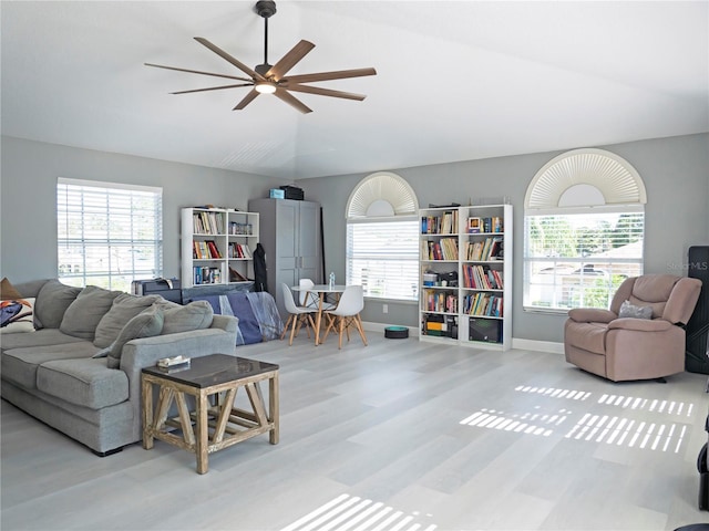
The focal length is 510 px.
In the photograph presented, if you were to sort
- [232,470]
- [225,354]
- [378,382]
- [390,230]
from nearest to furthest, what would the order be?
1. [232,470]
2. [225,354]
3. [378,382]
4. [390,230]

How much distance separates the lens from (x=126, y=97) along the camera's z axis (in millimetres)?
5145

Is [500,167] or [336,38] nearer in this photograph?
[336,38]

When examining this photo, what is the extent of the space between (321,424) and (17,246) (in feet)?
13.7

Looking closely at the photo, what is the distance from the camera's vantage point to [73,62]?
441cm

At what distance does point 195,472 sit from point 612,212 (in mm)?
5249

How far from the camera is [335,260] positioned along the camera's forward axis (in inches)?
335

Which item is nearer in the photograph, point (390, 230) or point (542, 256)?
point (542, 256)

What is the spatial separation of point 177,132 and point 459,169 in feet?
12.3

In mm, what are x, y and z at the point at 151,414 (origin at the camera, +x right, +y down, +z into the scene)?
(-1331, 975, 3314)

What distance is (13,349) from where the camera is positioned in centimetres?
420

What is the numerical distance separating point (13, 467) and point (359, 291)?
425 cm

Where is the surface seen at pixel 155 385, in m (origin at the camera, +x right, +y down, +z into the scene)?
(-1.36, 0.82, 3.46)

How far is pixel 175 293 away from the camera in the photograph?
6.42 m

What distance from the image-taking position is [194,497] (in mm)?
2643

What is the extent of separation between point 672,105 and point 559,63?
1.42 m

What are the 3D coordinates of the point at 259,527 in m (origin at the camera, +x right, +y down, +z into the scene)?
(-0.44, 1.22, 2.36)

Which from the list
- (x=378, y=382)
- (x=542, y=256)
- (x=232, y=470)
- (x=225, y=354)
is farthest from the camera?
(x=542, y=256)

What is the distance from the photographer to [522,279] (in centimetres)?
654

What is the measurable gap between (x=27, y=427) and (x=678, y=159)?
6567 mm

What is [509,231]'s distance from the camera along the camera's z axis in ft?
21.2

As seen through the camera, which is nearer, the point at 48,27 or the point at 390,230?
the point at 48,27

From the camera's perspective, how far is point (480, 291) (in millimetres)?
6840
